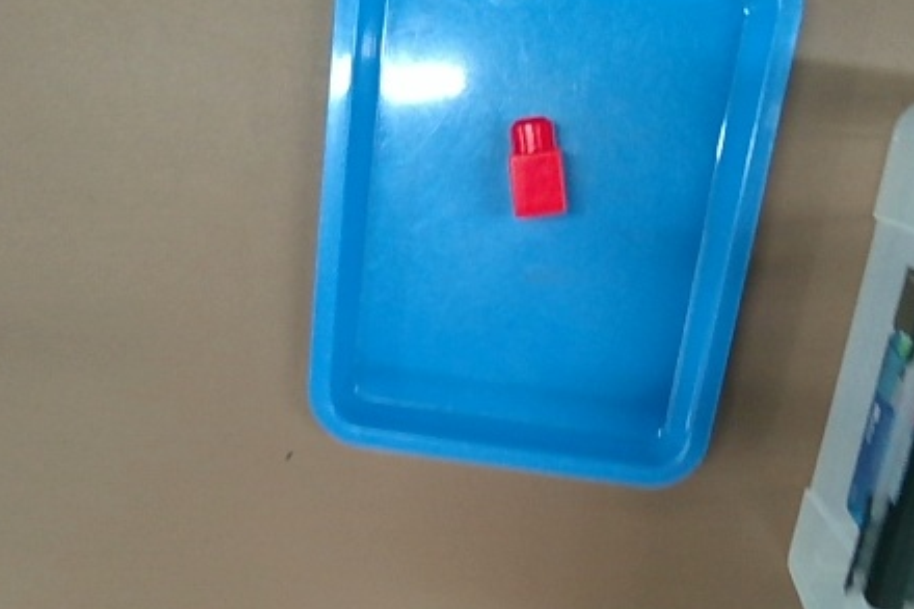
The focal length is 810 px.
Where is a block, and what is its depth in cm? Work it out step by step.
Position in the image: (539, 169)
Endpoints: (533, 117), (540, 216)
Span in pixels = sqrt((540 - 533)^2 + (216 - 117)^2) = 99 px
Actual span ≈ 5.8 cm
Depth = focal length * actual span / span in pixels = 810 * 5.8 / 99 = 47.5 cm
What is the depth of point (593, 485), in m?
0.573
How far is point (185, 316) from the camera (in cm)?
54.4
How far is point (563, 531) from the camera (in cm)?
58.4
